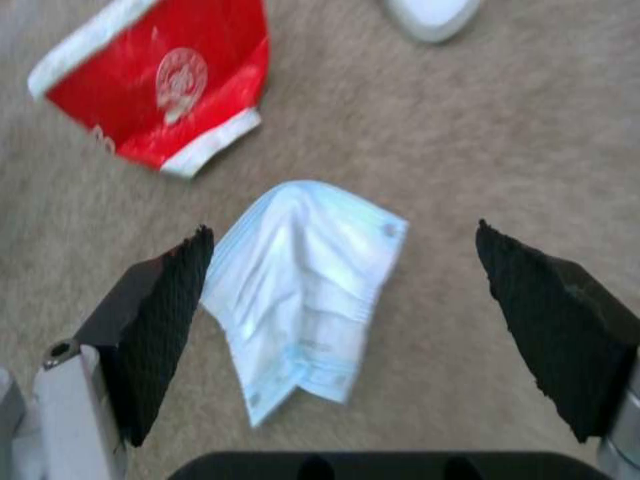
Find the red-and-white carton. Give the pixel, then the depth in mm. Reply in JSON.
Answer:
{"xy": [157, 91], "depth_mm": 246}

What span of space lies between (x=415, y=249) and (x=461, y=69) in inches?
4.92

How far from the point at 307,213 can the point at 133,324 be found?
145 mm

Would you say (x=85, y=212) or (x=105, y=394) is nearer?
(x=105, y=394)

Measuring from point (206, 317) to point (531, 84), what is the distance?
26.5cm

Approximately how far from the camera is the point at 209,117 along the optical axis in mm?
267

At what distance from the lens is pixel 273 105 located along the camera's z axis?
0.934ft

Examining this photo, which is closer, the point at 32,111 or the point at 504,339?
the point at 504,339

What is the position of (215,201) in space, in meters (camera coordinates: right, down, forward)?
(-0.084, -0.024, 0.260)

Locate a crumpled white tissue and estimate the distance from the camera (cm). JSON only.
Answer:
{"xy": [307, 287], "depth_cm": 19.9}

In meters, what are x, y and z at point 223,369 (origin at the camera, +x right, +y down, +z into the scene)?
(-0.062, 0.062, 0.209)

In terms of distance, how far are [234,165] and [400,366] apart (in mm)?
175

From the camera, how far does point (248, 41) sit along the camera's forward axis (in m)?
0.26

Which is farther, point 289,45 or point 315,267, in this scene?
point 289,45

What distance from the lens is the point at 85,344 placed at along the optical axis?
71mm

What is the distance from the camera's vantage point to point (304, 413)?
0.19m

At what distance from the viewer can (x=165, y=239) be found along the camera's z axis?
0.846 ft

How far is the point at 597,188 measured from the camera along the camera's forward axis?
0.20m

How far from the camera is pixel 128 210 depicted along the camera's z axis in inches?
10.95
